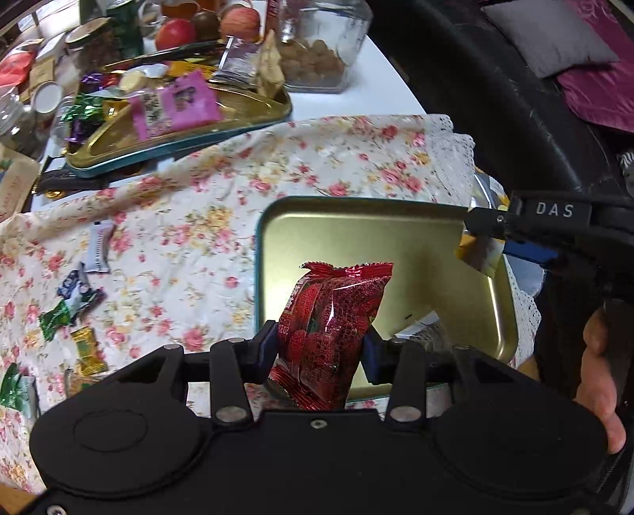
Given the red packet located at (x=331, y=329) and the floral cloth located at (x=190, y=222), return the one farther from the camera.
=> the floral cloth
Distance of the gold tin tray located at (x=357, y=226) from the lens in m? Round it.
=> about 0.35 meters
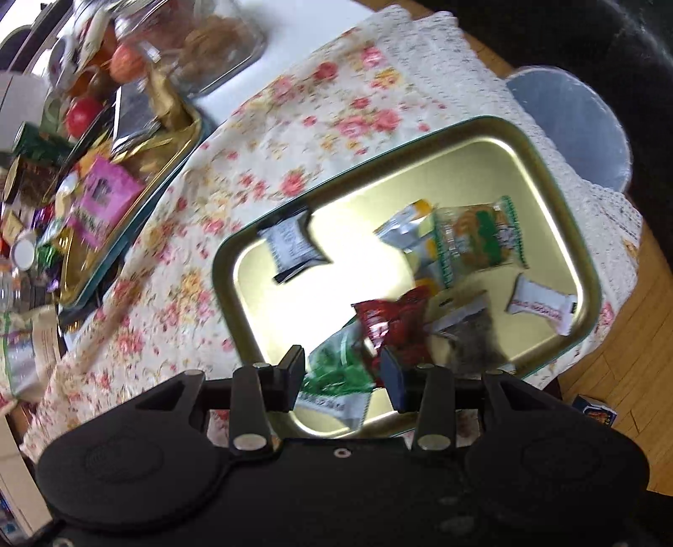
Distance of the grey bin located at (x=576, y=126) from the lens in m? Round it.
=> about 0.32 meters
